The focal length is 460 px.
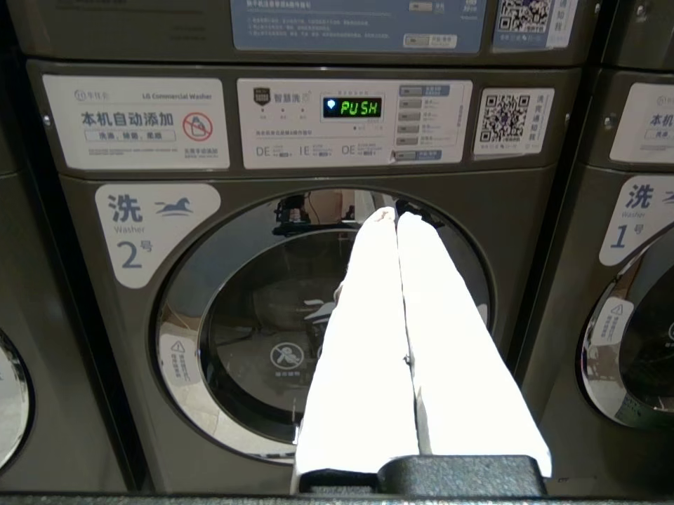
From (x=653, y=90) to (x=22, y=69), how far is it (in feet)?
2.537

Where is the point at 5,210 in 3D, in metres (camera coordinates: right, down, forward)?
(-0.410, -0.052, 0.581)

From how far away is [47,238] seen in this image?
62.6 cm

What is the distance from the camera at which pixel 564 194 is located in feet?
2.296

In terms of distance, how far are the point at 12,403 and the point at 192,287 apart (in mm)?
347

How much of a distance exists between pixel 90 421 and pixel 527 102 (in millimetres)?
834

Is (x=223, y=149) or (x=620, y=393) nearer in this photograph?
(x=223, y=149)

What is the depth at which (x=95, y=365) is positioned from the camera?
74.4 cm

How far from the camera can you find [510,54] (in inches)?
21.51

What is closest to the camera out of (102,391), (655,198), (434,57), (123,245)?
(434,57)

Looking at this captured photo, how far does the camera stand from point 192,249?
616mm

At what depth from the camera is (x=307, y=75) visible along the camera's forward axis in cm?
51.7

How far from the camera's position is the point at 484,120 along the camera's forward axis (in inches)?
23.05

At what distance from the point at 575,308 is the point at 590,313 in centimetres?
2.9

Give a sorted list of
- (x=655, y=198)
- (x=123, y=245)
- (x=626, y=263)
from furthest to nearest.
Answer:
(x=626, y=263), (x=655, y=198), (x=123, y=245)

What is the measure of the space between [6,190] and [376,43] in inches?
18.78

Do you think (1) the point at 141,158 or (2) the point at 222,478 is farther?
(2) the point at 222,478

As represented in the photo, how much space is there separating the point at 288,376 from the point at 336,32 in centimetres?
51.7

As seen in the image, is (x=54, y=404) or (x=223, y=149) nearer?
(x=223, y=149)

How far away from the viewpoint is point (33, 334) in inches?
26.19

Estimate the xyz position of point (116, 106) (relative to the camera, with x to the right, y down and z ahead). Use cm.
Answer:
(-24.0, -16.0, 51.2)

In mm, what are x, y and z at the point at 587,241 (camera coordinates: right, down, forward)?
(388, -17, 697)

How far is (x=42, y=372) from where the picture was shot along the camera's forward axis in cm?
69.9
